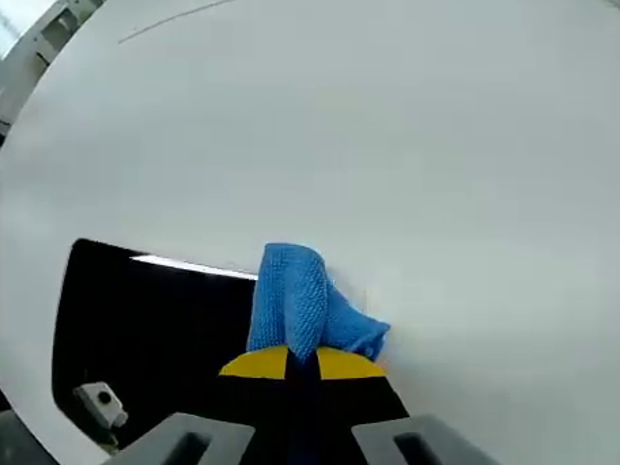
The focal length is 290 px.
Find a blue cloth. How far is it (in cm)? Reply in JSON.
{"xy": [302, 313], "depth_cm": 10.6}
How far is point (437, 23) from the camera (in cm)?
19.5
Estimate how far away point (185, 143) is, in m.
0.204
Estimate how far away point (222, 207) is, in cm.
17.3
